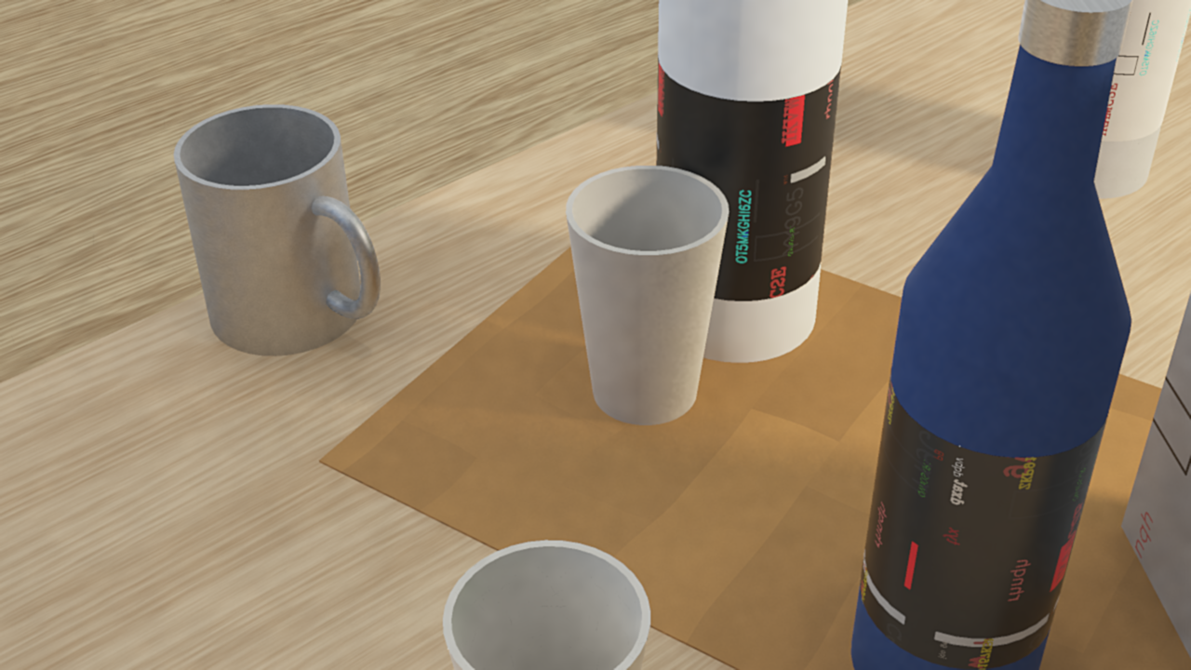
> Which of the mug at pixel (274, 231) and the bottle at pixel (1001, 376) is at the greater distance from the camera?
The mug.
> Of the cup at pixel (646, 289) and the point at (9, 100), is the latter farther from the camera? Answer yes or no.
Yes.
> The point at (103, 355): more than 50 cm from the lens or not? Answer yes or no.
Yes.
